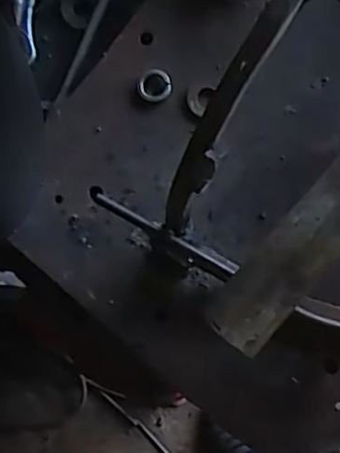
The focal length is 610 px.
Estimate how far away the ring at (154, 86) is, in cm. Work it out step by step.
Endpoints: (136, 86), (172, 86)
Actual size ≈ 2.1 cm
Apparent size = 172 - 136 = 36 px
Depth = focal length × actual size / apparent size = 610 × 2.1 / 36 = 35.6 cm
